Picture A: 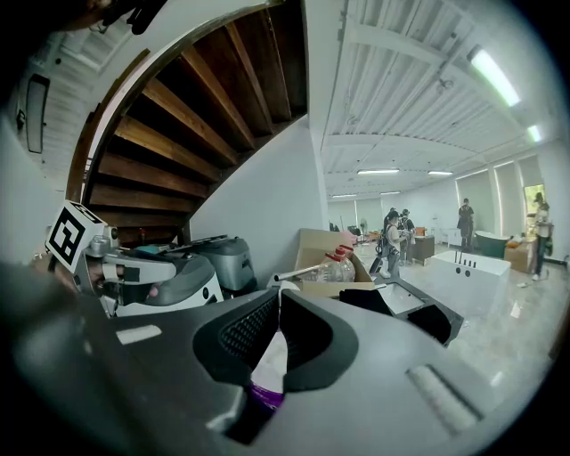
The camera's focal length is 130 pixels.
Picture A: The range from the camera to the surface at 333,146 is 2.0 metres.
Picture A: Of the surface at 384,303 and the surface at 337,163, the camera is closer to the surface at 384,303.
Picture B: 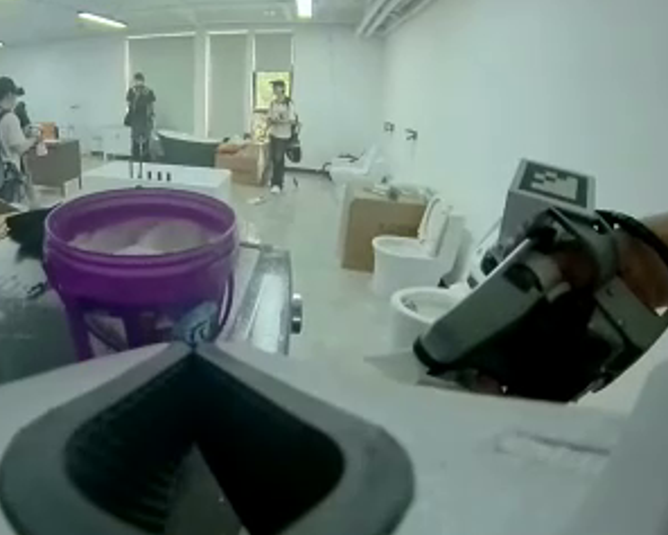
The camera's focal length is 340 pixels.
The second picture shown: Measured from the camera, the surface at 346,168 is 4.6 metres away.
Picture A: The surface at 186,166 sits 1.0 metres from the camera.
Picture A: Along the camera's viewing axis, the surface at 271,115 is 1.2 metres out.
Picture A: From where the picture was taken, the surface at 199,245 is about 1.0 metres away.
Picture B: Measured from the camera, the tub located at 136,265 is 0.2 metres away.
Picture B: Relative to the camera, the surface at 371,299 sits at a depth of 2.7 metres.
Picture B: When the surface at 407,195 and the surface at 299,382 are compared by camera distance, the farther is the surface at 407,195.
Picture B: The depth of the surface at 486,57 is 2.2 metres.
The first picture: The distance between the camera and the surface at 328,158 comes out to 2.8 metres.
